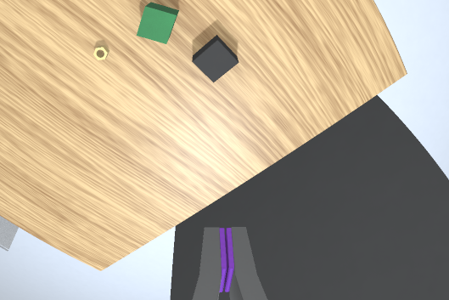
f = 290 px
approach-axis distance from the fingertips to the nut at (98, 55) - 0.261 m
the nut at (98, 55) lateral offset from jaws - left 0.134 m
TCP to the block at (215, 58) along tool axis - 0.241 m
